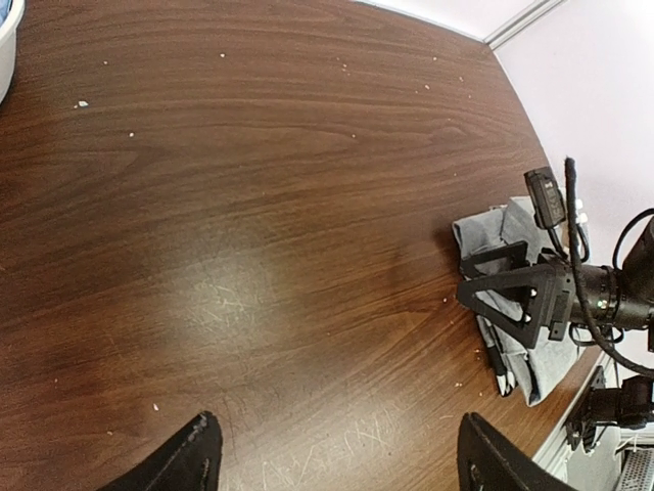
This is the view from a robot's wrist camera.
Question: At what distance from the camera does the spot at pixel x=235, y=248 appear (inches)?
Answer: 9.8 inches

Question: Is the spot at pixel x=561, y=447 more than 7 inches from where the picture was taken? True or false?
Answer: true

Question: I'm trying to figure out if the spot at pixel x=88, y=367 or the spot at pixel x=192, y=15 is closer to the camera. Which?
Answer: the spot at pixel x=88, y=367

